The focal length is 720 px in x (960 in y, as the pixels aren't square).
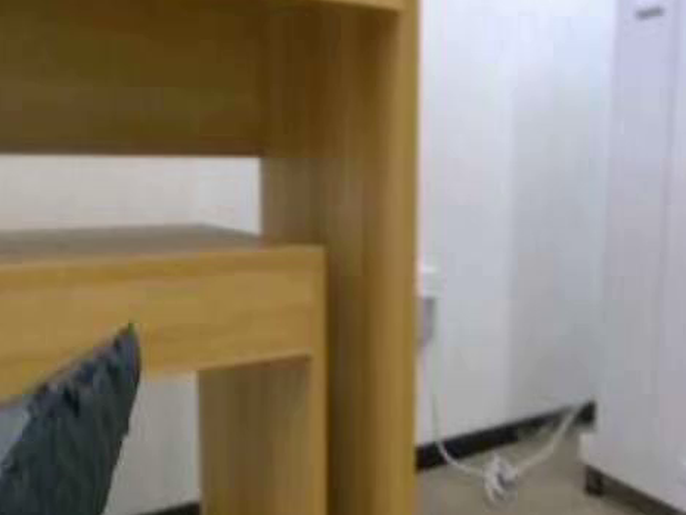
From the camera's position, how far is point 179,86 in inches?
39.53

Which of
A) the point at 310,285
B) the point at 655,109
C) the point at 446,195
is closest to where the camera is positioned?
the point at 310,285

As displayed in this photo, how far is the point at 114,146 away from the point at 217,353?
1.080 ft

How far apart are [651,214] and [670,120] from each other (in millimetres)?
138

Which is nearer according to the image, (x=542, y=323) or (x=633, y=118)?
(x=633, y=118)

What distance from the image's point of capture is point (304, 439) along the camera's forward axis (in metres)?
0.83

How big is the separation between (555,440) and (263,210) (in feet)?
3.81

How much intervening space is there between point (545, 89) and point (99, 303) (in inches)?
57.08

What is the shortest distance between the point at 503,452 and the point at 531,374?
203 mm

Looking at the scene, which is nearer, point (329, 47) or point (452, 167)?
point (329, 47)

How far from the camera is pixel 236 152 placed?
1.06m

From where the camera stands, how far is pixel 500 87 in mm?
1799

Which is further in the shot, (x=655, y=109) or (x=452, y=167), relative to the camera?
(x=452, y=167)

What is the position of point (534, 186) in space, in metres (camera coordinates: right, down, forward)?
(0.500, -0.137, 1.881)

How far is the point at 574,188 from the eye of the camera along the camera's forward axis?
6.419ft

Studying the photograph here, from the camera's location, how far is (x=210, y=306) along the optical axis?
748 millimetres

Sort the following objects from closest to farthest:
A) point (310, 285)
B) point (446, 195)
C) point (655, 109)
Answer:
point (310, 285) < point (655, 109) < point (446, 195)

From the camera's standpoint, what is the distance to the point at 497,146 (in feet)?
5.93

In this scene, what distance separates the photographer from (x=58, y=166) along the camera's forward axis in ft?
4.34

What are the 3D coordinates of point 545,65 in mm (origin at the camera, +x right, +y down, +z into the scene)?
(519, -367, 1871)

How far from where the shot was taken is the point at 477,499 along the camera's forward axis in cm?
157.4

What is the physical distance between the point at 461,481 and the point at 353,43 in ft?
3.39

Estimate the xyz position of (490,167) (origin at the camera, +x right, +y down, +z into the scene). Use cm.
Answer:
(36.6, -16.5, 180.0)
